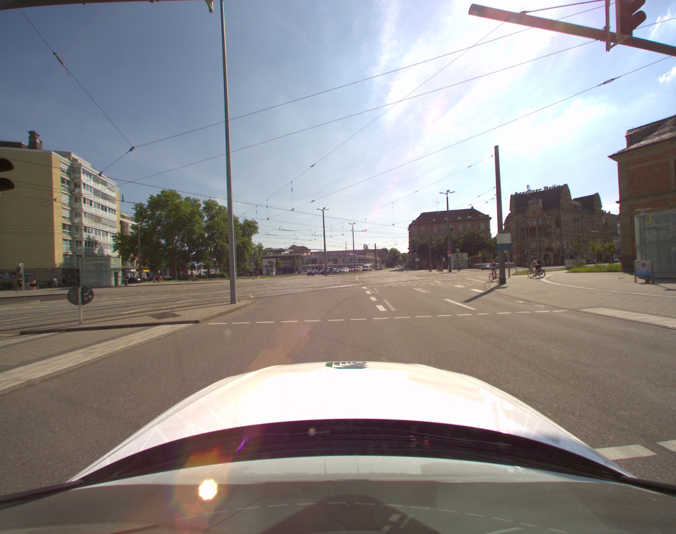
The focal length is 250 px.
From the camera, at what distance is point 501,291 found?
14800 millimetres

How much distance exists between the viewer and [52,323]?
8.31 meters

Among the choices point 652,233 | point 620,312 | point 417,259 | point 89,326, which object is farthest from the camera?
point 417,259

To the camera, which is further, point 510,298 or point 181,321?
point 510,298

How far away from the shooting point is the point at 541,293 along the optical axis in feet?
42.6

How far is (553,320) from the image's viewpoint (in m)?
7.07

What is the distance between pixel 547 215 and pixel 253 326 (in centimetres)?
9900

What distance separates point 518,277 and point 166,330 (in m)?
28.9

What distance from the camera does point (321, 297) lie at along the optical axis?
13.6 meters

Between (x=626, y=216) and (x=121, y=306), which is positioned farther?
(x=626, y=216)

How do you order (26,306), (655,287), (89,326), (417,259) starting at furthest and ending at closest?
(417,259)
(26,306)
(655,287)
(89,326)

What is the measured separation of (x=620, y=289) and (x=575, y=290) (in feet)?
5.29

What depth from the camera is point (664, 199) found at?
21.3 meters

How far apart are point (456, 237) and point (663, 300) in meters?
70.5

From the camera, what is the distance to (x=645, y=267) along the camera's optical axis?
1422cm

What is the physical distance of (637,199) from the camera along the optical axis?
22558 millimetres

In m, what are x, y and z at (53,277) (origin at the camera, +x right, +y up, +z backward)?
(-48.73, -2.02, -42.59)

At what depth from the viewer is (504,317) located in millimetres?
7520

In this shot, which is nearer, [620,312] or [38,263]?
[620,312]

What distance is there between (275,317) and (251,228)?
7286 cm

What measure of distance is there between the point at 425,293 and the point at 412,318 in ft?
24.6

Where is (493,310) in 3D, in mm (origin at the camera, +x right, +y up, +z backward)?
(5219, -1552, -8741)

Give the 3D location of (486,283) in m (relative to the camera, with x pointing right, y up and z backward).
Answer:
(11.26, -1.42, -19.83)
